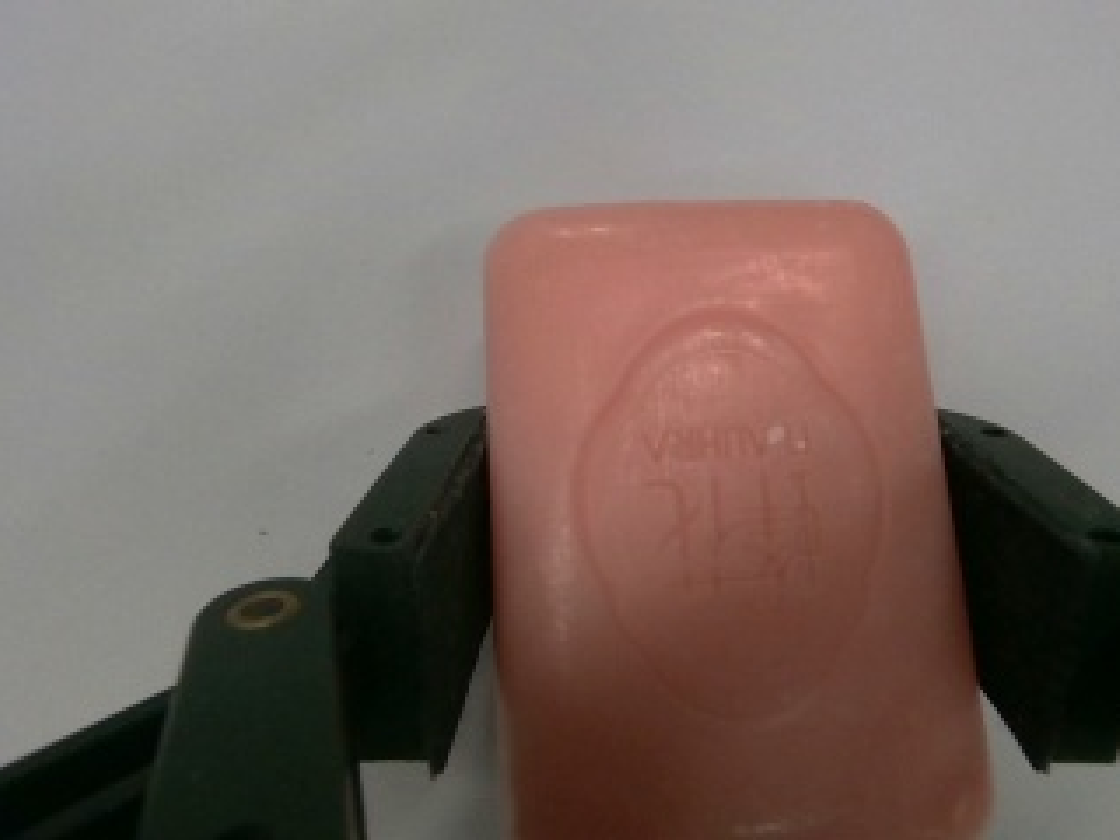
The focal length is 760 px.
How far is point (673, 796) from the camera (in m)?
0.072
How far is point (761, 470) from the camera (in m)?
0.078
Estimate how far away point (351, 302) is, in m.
0.114
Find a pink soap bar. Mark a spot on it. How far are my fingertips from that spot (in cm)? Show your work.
Where the fingertips would meet: pixel (691, 470), depth ≈ 11.4 cm
Pink soap bar: pixel (736, 677), depth ≈ 7.4 cm
Ahead = object depth - fingertip depth = 7.4 - 11.4 = -4.0 cm
Right of the fingertips ≈ 0.1 cm
Down from the fingertips ≈ 1.8 cm
Total distance = √(ahead² + right² + down²) = √((-4.0)² + 0.1² + 1.8²) = 4.4 cm
